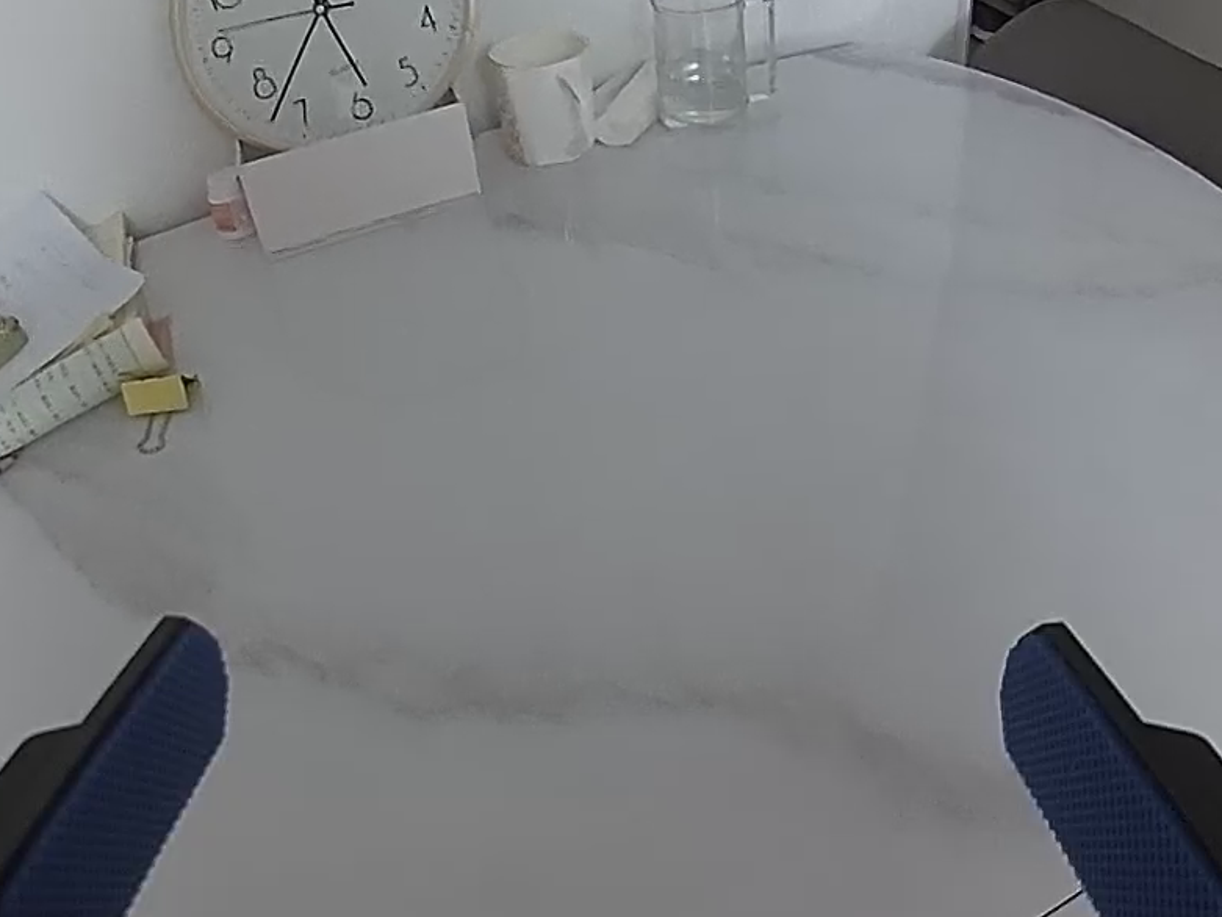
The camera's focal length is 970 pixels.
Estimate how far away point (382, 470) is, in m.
0.58
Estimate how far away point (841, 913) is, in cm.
35.8
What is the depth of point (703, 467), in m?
0.56
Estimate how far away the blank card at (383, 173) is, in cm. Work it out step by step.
True size ≈ 19.5 cm
Endpoints: (249, 214), (475, 146)
Size in the image = √((475 - 249)² + (214 - 146)²) = 236 px
Distance from the camera = focal length × true size / size in the image = 970 × 19.5 / 236 = 80.1 cm
